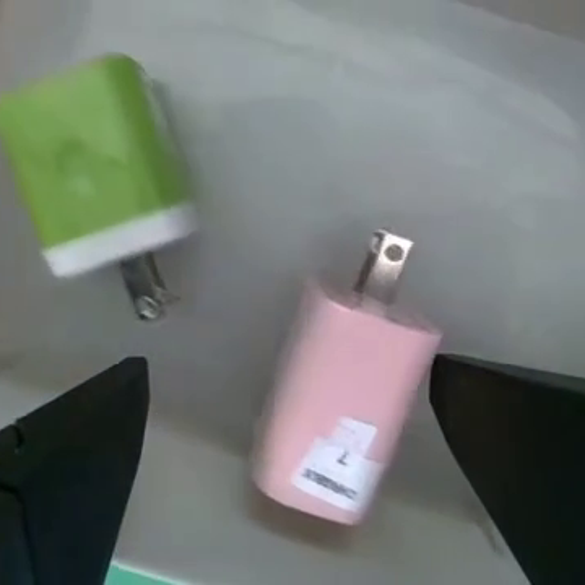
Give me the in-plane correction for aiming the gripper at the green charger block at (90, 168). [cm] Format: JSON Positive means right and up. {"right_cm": -4.2, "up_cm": 4.2}
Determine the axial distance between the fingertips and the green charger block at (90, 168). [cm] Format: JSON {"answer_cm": 1.2}
